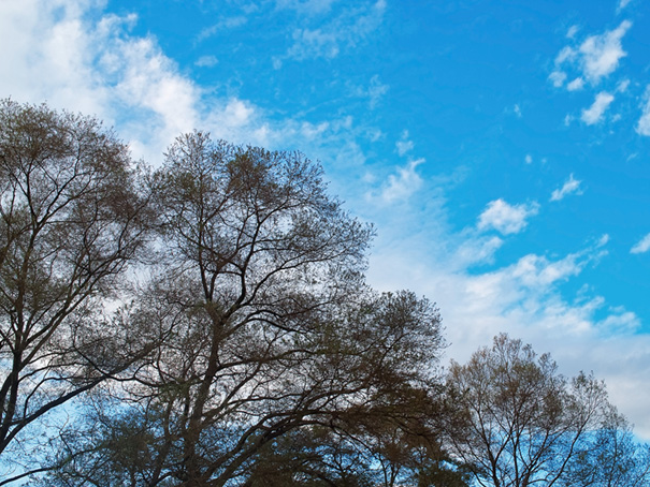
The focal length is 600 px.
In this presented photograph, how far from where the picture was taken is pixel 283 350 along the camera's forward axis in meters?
15.4

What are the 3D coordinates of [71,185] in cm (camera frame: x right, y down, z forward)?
(-698, -161, 1674)

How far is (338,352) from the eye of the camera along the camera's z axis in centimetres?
1383

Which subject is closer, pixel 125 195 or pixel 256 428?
pixel 256 428

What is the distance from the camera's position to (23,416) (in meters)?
14.1

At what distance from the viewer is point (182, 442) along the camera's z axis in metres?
13.0

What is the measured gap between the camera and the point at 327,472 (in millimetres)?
14908

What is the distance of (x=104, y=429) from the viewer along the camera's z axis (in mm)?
13382

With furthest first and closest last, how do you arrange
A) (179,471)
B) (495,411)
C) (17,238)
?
(495,411) → (17,238) → (179,471)

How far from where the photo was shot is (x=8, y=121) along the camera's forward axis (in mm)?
15782

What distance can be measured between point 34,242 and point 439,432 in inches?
454

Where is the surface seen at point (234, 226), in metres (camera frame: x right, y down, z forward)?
(-2.51, -0.46, 16.82)

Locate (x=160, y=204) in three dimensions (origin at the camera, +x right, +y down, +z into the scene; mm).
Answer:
(-4490, -1071, 16572)

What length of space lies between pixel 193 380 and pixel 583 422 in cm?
2020

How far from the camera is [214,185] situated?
16.5m

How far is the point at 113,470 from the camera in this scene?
12710 millimetres

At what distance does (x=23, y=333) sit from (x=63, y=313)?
3.51ft

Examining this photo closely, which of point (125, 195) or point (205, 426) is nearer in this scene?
point (205, 426)

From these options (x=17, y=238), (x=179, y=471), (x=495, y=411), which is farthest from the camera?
(x=495, y=411)

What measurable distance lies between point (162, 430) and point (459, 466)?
10.6 m

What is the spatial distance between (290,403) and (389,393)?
2.42 meters

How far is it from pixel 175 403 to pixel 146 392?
1650 mm
